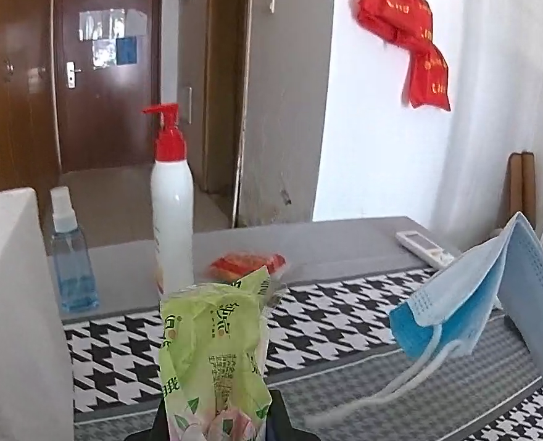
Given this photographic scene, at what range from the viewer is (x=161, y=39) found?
3.330 meters

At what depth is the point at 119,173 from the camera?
3.388 meters

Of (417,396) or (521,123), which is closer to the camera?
(417,396)

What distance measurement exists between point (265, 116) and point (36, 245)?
1.740 m

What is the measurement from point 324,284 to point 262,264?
0.261 feet

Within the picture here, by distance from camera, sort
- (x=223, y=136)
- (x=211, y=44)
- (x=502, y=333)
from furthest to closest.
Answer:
1. (x=223, y=136)
2. (x=211, y=44)
3. (x=502, y=333)

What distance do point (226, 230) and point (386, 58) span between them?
3.971ft

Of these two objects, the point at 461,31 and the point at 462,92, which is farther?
the point at 462,92

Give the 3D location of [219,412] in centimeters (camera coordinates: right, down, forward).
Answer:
(-1.3, 5.1, 9.2)

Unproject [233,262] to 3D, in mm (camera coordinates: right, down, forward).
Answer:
(-43, 47, 424)

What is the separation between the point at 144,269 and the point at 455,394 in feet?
1.194

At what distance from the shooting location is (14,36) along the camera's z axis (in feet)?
5.097

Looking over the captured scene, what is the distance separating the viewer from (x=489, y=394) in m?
0.293

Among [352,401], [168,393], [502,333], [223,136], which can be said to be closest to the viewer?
[168,393]

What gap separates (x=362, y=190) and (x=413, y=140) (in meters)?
0.344

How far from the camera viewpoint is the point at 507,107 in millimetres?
1784

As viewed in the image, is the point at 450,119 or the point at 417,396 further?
the point at 450,119

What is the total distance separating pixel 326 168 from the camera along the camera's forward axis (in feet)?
4.857

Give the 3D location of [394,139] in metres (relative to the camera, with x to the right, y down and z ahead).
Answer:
(0.528, -0.365, 1.556)

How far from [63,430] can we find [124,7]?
12.557 feet

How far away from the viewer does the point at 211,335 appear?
104 millimetres

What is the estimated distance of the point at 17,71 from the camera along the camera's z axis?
1671 millimetres

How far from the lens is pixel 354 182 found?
61.28 inches
